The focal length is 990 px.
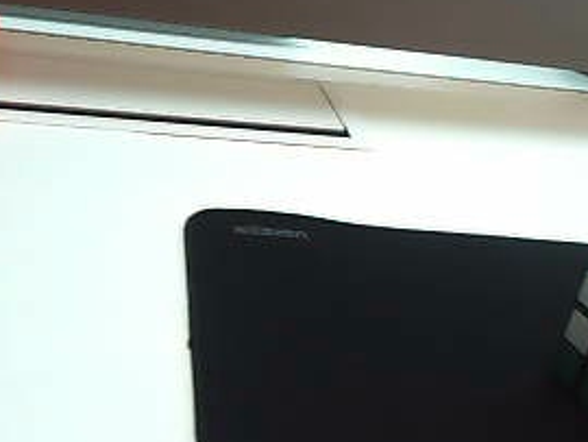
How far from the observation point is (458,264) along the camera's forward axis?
497mm

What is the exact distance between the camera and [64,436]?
1.158 ft

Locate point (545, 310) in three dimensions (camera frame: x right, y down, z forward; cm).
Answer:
(12.2, 4.4, 47.0)

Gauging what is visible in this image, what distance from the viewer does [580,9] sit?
0.753m

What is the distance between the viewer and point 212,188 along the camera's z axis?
535mm

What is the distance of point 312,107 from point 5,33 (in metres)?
0.209

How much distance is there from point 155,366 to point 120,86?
288 millimetres

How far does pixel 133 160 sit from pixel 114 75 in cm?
12.7

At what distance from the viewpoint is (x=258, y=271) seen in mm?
463

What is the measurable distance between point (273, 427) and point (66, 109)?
11.64 inches

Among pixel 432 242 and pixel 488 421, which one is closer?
pixel 488 421

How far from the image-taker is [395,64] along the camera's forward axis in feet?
2.544

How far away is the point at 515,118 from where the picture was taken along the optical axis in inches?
28.08

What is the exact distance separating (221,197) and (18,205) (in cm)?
10.0

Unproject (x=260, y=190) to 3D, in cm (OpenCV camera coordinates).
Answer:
(-1.8, -1.7, 54.1)

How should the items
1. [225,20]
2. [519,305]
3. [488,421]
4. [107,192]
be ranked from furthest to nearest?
[225,20], [107,192], [519,305], [488,421]

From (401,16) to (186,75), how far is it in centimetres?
17.0

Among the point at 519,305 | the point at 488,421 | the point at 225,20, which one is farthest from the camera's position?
the point at 225,20

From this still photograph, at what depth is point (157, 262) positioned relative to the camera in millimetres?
462

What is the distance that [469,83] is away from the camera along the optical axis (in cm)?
76.9

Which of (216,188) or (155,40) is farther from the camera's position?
(155,40)

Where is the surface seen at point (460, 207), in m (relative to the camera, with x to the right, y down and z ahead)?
(0.096, -0.008, 0.564)
